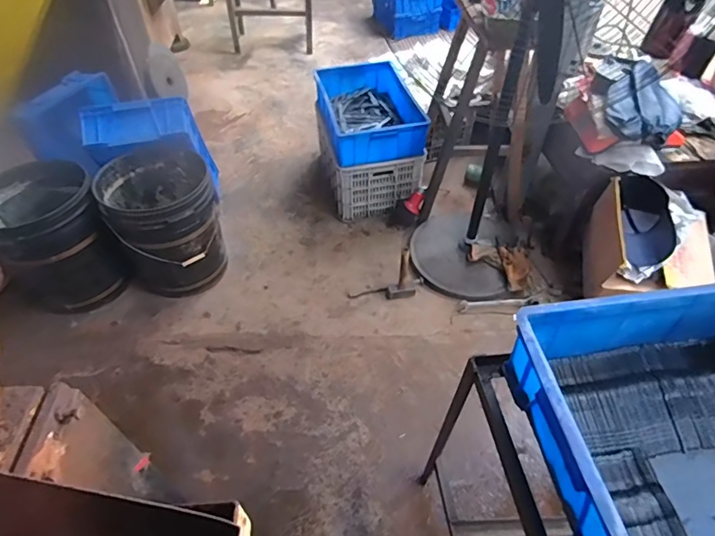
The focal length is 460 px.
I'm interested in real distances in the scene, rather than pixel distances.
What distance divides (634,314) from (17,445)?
0.84 meters

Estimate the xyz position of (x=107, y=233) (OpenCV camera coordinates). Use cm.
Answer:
(-84.1, -11.4, 152.9)

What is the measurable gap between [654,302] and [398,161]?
1294 millimetres

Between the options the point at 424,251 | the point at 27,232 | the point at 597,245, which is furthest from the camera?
the point at 424,251

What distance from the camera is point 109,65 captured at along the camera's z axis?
2.06 meters

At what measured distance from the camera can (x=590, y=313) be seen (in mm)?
645

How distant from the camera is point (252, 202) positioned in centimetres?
211.8

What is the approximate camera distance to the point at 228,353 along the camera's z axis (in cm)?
153.6

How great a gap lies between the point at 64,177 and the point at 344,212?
109.3cm

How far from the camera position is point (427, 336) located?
158.0cm

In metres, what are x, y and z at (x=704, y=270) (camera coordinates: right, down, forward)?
(1.090, 0.009, 1.432)

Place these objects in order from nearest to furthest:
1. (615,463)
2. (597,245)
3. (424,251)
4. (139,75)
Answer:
(615,463) → (597,245) → (424,251) → (139,75)

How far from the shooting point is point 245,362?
4.949 ft

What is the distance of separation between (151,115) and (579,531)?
1669 mm

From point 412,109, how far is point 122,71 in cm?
136.7

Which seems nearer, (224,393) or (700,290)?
(700,290)

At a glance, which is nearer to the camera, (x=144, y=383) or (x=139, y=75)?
(x=144, y=383)

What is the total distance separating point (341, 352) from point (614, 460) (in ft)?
3.23

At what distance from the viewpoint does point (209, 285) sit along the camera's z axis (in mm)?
1764

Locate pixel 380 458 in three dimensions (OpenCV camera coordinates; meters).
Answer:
(0.067, 0.541, 1.296)

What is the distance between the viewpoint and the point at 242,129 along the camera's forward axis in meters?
2.51

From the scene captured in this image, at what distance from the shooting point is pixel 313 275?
5.849 feet
